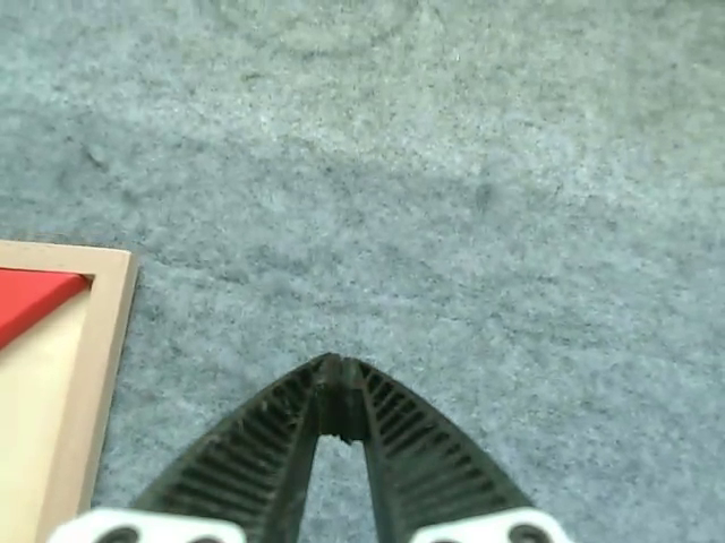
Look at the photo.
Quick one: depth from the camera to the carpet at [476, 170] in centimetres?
Maybe 19.6 cm.

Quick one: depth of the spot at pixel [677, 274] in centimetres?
Maybe 18.9 cm.

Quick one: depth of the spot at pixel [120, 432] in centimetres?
Maybe 15.7 cm.

